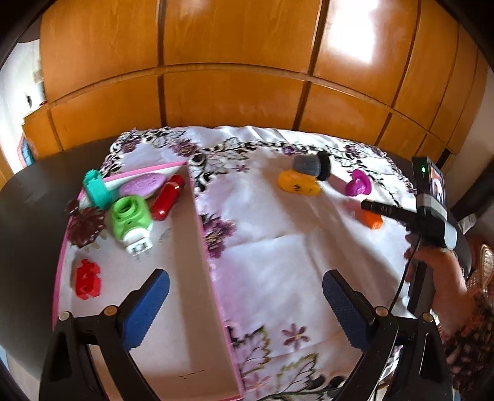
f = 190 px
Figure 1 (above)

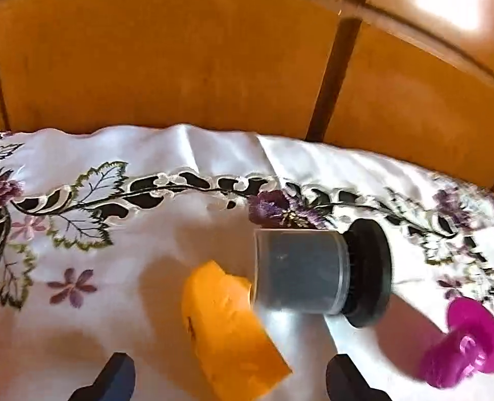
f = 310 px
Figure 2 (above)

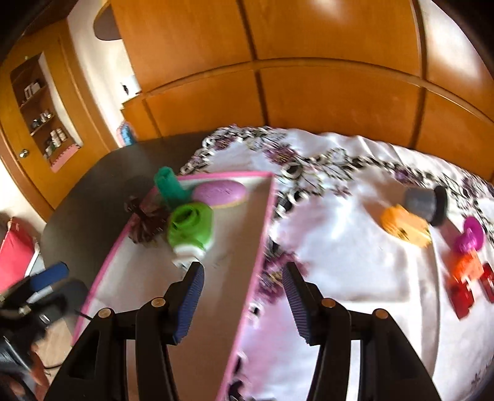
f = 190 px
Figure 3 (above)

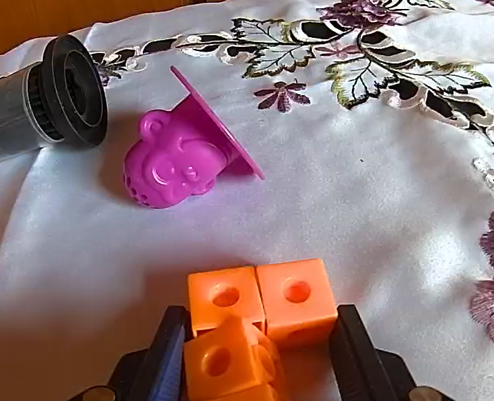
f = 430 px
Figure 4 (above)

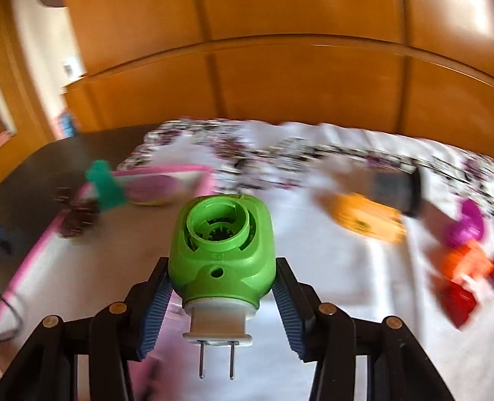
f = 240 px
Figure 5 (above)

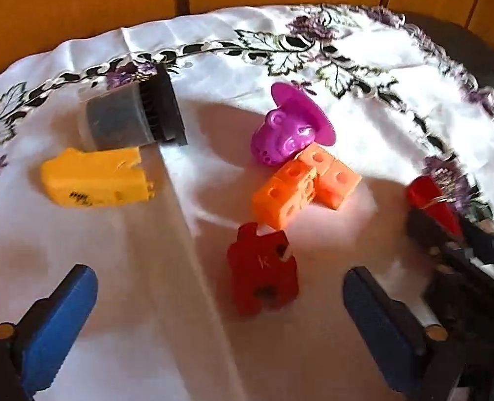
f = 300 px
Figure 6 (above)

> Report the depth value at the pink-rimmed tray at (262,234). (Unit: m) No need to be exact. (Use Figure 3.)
0.17
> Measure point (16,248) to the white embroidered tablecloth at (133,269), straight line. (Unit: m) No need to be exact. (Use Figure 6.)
0.08
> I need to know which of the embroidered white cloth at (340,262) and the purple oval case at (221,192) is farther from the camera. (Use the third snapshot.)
purple oval case
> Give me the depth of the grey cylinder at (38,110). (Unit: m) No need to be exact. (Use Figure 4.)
0.18
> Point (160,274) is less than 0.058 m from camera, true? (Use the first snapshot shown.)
nope
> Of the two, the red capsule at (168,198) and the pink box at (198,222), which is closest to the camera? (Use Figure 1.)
pink box
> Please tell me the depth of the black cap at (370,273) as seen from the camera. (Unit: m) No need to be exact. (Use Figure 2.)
0.13
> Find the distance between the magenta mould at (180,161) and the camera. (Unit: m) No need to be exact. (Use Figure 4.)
0.15
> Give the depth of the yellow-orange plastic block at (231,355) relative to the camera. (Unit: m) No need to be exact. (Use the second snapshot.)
0.11
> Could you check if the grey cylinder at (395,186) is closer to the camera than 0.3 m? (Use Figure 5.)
yep
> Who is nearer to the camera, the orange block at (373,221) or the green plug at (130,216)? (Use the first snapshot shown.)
green plug
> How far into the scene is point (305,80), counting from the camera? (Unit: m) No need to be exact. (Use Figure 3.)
0.31
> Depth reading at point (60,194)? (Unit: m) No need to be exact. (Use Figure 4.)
0.18
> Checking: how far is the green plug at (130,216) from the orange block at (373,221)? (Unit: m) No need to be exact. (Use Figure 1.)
0.36
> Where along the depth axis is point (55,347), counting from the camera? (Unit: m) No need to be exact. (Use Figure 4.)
0.12
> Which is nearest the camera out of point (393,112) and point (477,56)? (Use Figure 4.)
point (393,112)
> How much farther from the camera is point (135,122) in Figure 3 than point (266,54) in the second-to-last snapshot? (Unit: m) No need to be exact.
0.21
